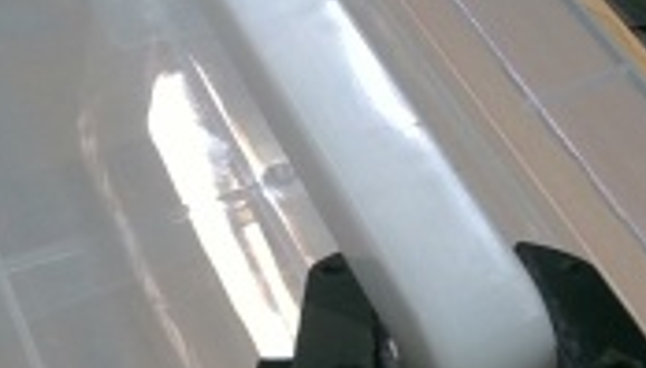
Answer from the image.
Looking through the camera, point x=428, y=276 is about 8.7 cm away.
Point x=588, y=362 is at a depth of 7.6 cm.
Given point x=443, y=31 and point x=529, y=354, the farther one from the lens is point x=443, y=31.
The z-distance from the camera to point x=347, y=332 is 8.4 cm.
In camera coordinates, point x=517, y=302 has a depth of 8.6 cm.
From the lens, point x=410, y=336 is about 8.6 cm away.
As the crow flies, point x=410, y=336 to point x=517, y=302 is 1.2 cm.
